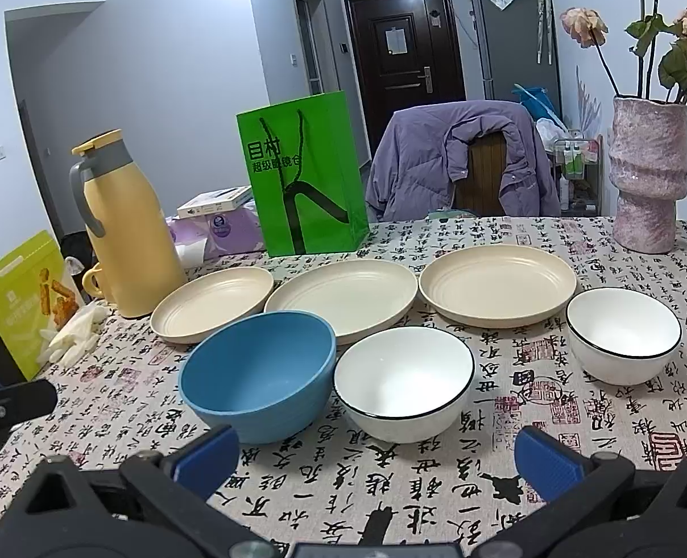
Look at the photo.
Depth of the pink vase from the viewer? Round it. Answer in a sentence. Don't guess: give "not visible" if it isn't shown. I'd say 19 in.
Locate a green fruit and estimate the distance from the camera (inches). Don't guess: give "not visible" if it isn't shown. not visible
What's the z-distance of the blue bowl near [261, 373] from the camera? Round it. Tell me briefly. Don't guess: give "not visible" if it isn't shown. About 17 in.
